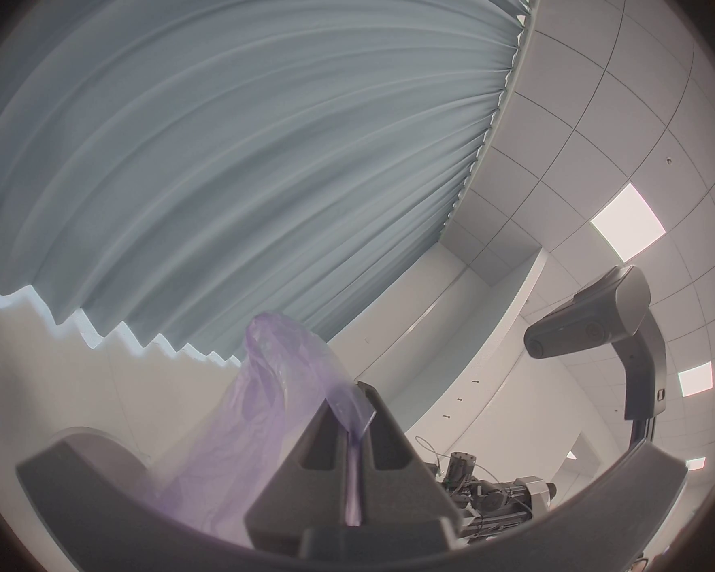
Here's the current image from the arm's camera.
Depth estimate for the point at (447,398), please. No need to be exact. Don't use digits.
Answer: One hundred thirty-eight centimetres.
Quick check: how far is the point at (308,169) from the point at (447,398)? No need to be exact. Don't use digits.
Answer: One hundred sixty-five centimetres.
How far is the point at (484,142) to the point at (275,206)? No need to be exact. Don't use digits.
Answer: One hundred ninety-six centimetres.
At what distance from the camera does the point at (197,275) appear? No need to be exact. Don't use digits.
Answer: Fifty-nine centimetres.
